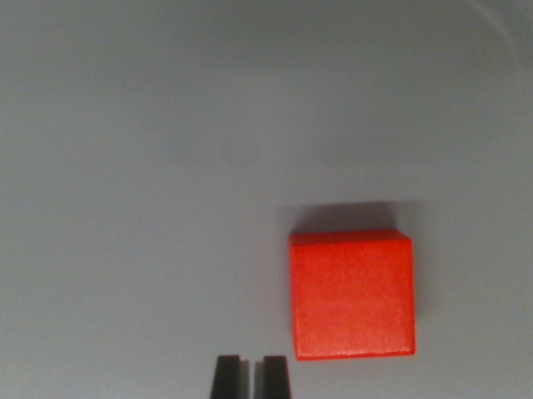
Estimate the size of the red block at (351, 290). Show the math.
Physical size ≈ 4.6 cm
Edges: (349, 232), (355, 356)
Apparent size = √((355 - 349)² + (356 - 232)²) = 124 px
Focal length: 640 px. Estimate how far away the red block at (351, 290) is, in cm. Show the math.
Distance = focal length × physical size / apparent size = 640 × 4.6 / 124 = 23.7 cm
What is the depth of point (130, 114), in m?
0.25
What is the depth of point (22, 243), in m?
0.26
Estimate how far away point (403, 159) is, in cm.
25.8
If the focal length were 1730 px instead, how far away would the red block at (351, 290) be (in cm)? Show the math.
Distance = focal length × physical size / apparent size = 1730 × 4.6 / 124 = 64.2 cm
